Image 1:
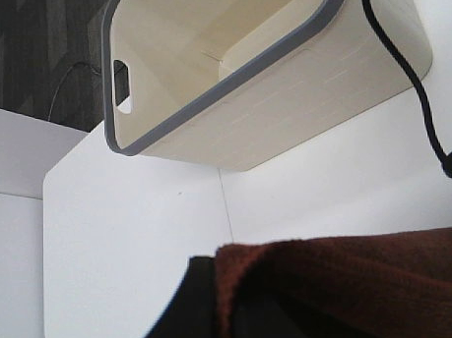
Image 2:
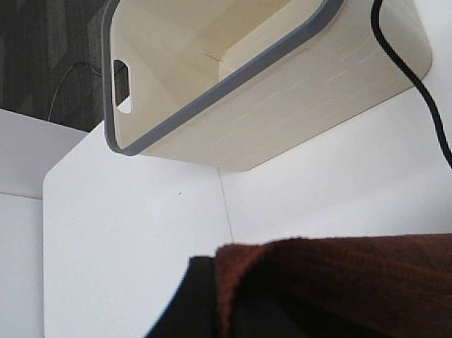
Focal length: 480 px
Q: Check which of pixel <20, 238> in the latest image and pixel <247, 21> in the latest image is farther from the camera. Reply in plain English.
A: Comparing how far pixel <20, 238> in the latest image and pixel <247, 21> in the latest image are from the camera, the farther is pixel <20, 238> in the latest image.
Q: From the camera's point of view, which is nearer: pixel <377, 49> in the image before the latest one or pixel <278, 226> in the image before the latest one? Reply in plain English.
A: Weighing pixel <377, 49> in the image before the latest one against pixel <278, 226> in the image before the latest one for camera distance, the nearer is pixel <377, 49> in the image before the latest one.
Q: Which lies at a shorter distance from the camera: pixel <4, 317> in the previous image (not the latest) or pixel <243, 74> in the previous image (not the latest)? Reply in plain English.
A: Of pixel <243, 74> in the previous image (not the latest) and pixel <4, 317> in the previous image (not the latest), the one nearer the lens is pixel <243, 74> in the previous image (not the latest).
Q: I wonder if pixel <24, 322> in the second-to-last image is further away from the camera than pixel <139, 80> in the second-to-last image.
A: yes
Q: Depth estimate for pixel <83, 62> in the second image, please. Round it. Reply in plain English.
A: The distance between the lens and pixel <83, 62> in the second image is 2.73 metres.
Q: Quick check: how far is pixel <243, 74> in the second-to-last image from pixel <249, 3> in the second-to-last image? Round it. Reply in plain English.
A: From pixel <243, 74> in the second-to-last image to pixel <249, 3> in the second-to-last image it is 0.27 metres.
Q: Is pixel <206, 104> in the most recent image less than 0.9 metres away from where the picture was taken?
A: yes
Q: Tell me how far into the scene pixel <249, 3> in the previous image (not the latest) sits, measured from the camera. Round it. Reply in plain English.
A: Pixel <249, 3> in the previous image (not the latest) sits 0.70 metres from the camera.
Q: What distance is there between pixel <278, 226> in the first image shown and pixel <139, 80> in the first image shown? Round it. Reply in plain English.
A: The vector from pixel <278, 226> in the first image shown to pixel <139, 80> in the first image shown has a length of 0.28 metres.
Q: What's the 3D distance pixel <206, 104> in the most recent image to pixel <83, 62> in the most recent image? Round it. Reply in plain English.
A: The straight-line distance between pixel <206, 104> in the most recent image and pixel <83, 62> in the most recent image is 2.42 metres.
